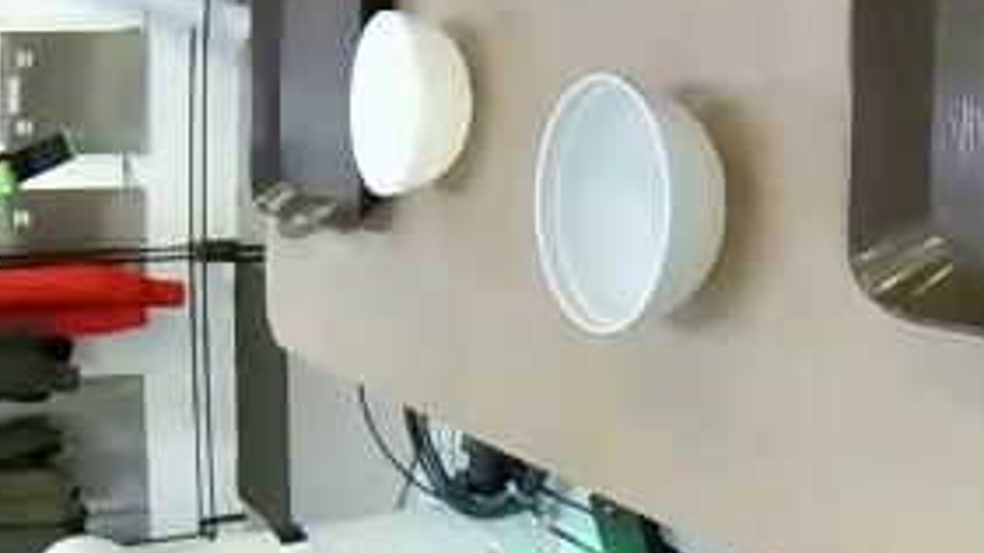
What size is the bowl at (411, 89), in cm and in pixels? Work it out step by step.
Real size ≈ 10.4 cm
Edge pixels: (411, 15), (411, 190)
Size in pixels = 190 − 15 = 175 px
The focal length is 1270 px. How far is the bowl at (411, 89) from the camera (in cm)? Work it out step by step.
Distance from the camera = focal length × real size ÷ size in pixels = 1270 × 10.4 ÷ 175 = 75.5 cm
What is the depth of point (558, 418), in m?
0.69
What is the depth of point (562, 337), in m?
0.69
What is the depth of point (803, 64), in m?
0.50
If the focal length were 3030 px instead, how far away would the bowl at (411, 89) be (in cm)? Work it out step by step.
Distance from the camera = focal length × real size ÷ size in pixels = 3030 × 10.4 ÷ 175 = 180.1 cm
